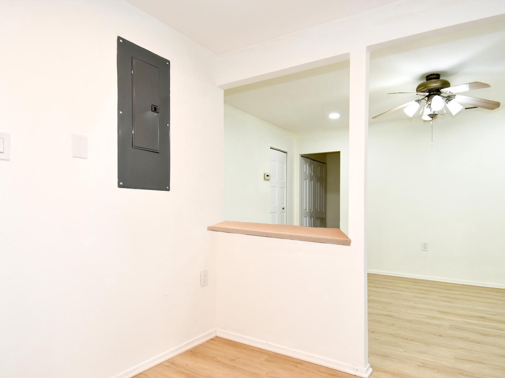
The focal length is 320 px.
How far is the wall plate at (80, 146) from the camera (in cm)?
167.0
